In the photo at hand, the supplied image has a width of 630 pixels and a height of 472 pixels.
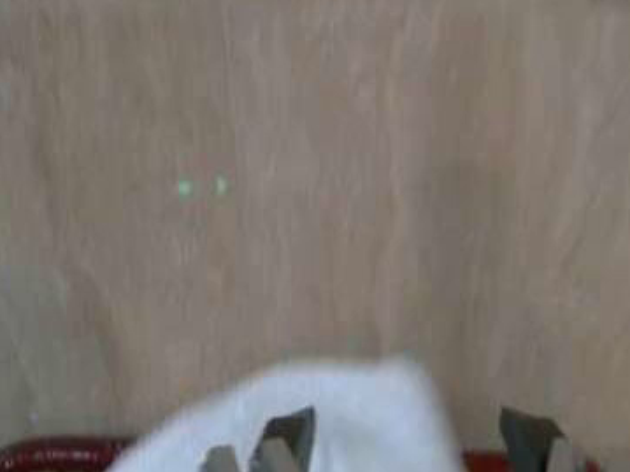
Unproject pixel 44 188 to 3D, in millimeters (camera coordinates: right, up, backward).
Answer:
(-134, 18, -301)

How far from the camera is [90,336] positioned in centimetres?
33.3

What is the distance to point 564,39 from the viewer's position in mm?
246

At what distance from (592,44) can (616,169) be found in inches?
1.98

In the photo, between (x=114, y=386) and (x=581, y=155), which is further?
(x=114, y=386)

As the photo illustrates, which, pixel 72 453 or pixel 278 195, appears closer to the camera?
pixel 278 195

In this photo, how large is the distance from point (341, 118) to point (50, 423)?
0.233 m

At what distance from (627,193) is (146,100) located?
0.237 m

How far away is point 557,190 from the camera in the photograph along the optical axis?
272 mm

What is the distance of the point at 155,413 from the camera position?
351 mm

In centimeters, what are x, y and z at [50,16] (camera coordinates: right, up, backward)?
(-11.7, 7.3, -26.8)

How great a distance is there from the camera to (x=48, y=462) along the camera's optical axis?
363 mm

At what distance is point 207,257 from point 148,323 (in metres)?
0.050

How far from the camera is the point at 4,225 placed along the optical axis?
0.312 meters

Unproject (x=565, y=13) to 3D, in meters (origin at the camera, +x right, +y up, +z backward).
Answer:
(0.112, 0.075, -0.242)

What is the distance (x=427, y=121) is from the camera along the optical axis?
0.267m

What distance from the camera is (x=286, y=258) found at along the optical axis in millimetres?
302

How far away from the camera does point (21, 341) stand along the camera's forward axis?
0.339 metres

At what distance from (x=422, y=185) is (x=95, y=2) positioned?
161 millimetres
